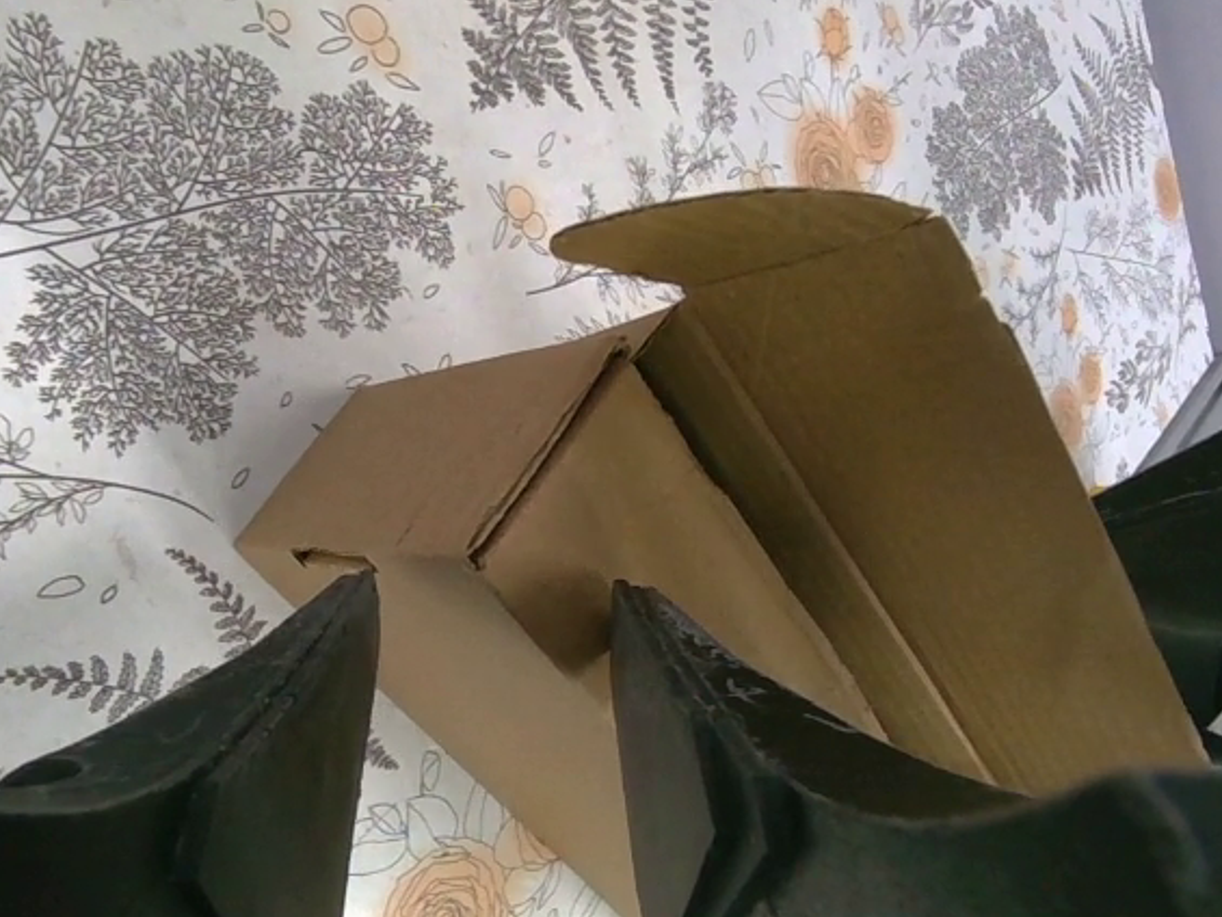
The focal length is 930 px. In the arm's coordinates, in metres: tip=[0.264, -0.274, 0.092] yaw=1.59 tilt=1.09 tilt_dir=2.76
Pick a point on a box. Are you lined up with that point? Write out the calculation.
Box: pixel (779, 453)
Where the gripper would land if it went straight down: (492, 607)
Gap right in the picture ≈ 0.045 m
Gap up in the picture ≈ 0.026 m
Picture right, in the arm's axes = (cos(yaw), sin(yaw)) = (cos(1.59), sin(1.59)) = (-0.019, 1.000)
Picture up, in the arm's axes = (-sin(yaw), cos(yaw)) = (-1.000, -0.019)
Move = gap right × picture right + gap up × picture up = 0.045 × (-0.019, 1.000) + 0.026 × (-1.000, -0.019) = (-0.027, 0.045) m
Goal = tip + move = (0.264, -0.274) + (-0.027, 0.045) = (0.237, -0.229) m
Length of the move = √((-0.027)² + 0.045²) = 0.052 m
Lined up (within 0.02 m)? 0.052 ≥ 0.02, so no
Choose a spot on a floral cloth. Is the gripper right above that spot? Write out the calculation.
Floral cloth: pixel (27, 226)
Where the gripper would land if it went straight down: (492, 607)
Gap right in the picture ≈ -0.057 m
Gap up in the picture ≈ 0.073 m
Picture right, in the arm's axes = (cos(yaw), sin(yaw)) = (cos(1.59), sin(1.59)) = (-0.019, 1.000)
Picture up, in the arm's axes = (-sin(yaw), cos(yaw)) = (-1.000, -0.019)
Move = gap right × picture right + gap up × picture up = -0.057 × (-0.019, 1.000) + 0.073 × (-1.000, -0.019) = (-0.072, -0.058) m
Goal = tip + move = (0.264, -0.274) + (-0.072, -0.058) = (0.192, -0.332) m
Length of the move = √((-0.072)² + (-0.058)²) = 0.092 m
Lined up (within 0.02 m)? 0.092 ≥ 0.02, so no
